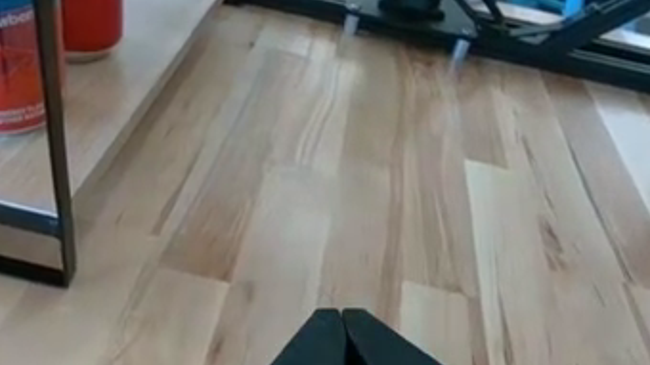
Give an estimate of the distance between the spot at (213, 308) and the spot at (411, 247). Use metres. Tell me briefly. Taking depth into account, the spot at (213, 308) and the spot at (411, 247) are 0.127 m apart.
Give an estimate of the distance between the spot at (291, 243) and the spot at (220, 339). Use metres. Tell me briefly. Taking depth into account, the spot at (291, 243) and the spot at (220, 339) are 0.081 m apart.
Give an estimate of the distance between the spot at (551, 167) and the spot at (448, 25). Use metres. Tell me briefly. Taking depth into account, the spot at (551, 167) and the spot at (448, 25) are 0.198 m apart.
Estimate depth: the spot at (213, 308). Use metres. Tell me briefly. The spot at (213, 308) sits 0.292 m from the camera.
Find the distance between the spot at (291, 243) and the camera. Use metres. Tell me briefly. The z-distance from the camera to the spot at (291, 243) is 0.342 m.
